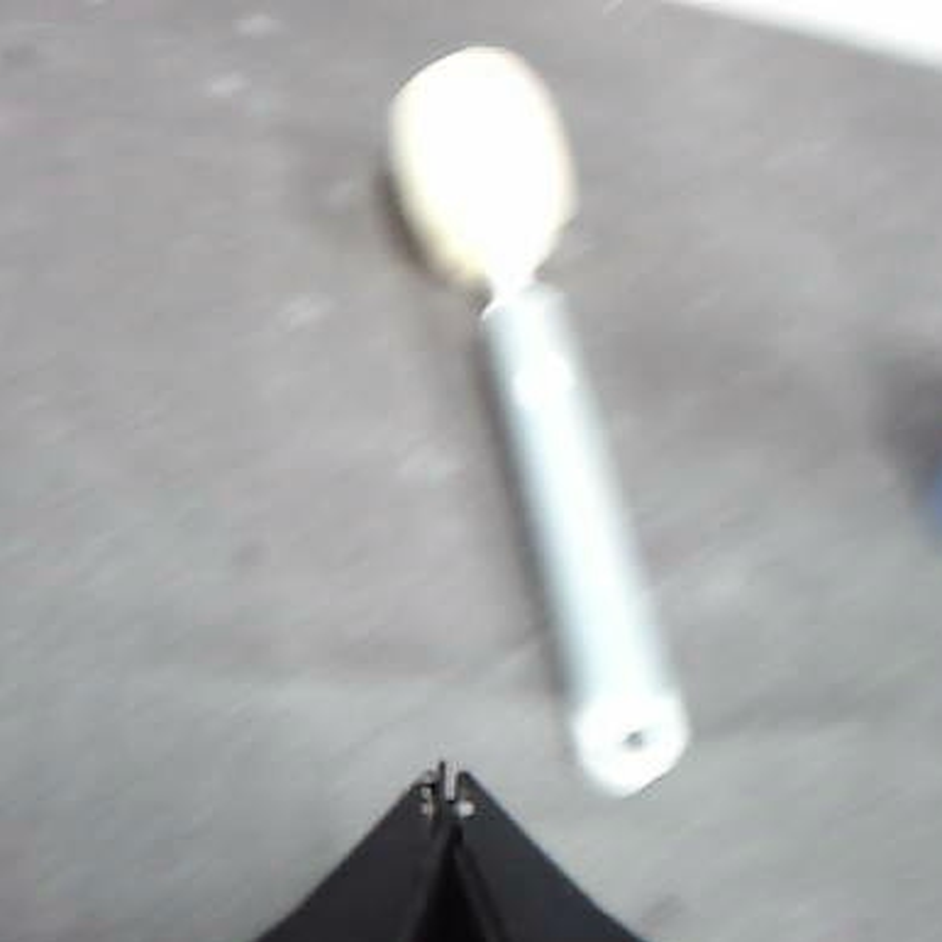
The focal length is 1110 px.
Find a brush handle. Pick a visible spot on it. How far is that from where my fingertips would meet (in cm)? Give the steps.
Where the fingertips would meet: at (445, 811), depth ≈ 13.3 cm
Brush handle: at (625, 701), depth ≈ 24.8 cm
Forward = object depth - fingertip depth = 24.8 - 13.3 = 11.5 cm
Right of the fingertips ≈ 4.1 cm
Down from the fingertips ≈ -0.1 cm
Distance = sqrt(forward^2 + right^2 + down^2) = sqrt(11.5^2 + 4.1^2 + (-0.1)^2) = 12.2 cm
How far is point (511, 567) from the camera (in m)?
0.29
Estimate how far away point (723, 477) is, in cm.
34.5
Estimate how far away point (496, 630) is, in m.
0.27
